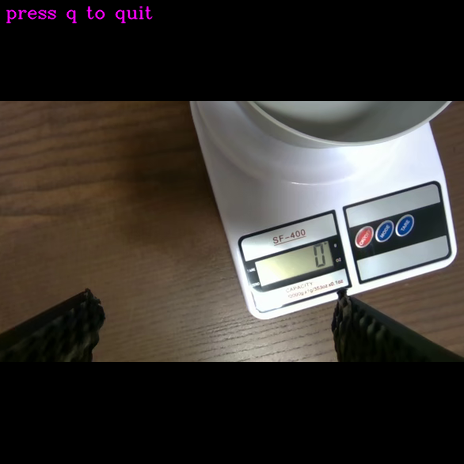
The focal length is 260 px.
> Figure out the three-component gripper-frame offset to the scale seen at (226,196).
Right by 0.5 cm, then up by 1.2 cm, then forward by 8.7 cm.
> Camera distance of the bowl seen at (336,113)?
About 15.7 cm.
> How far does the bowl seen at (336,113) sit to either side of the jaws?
Right by 7.2 cm.
